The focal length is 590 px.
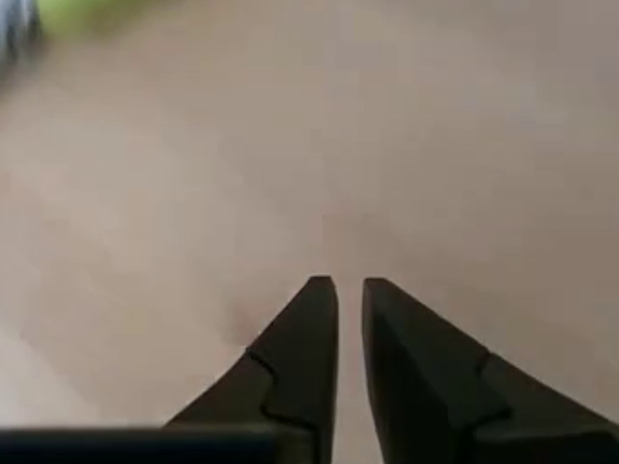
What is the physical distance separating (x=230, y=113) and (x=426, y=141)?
51 mm

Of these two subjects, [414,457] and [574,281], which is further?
[574,281]

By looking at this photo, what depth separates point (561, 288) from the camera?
12.2 cm

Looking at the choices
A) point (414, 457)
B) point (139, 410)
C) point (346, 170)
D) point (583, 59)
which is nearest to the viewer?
point (414, 457)

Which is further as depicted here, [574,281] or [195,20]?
[195,20]

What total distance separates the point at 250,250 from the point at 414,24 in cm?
6.7

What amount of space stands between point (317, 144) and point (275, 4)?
0.036m

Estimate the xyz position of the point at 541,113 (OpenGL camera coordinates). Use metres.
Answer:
(0.047, 0.024, -0.120)

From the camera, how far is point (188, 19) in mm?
152

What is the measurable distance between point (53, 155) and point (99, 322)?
0.052 m

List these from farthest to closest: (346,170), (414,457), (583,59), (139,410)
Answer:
(139,410) → (346,170) → (583,59) → (414,457)

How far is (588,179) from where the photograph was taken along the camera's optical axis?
0.118 metres

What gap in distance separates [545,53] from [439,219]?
40mm

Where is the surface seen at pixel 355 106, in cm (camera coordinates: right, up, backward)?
(1.1, 2.9, -13.6)

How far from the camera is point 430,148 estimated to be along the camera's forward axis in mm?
130

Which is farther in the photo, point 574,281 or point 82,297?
point 82,297

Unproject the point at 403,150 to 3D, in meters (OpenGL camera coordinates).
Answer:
(0.021, 0.019, -0.133)

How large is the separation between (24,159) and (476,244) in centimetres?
13.7

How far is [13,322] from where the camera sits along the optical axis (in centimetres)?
19.0

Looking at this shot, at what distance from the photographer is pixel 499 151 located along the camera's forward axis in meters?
0.124

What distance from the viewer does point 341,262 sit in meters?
0.141

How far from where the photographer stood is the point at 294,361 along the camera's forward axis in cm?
7.2

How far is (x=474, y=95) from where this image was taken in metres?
0.125
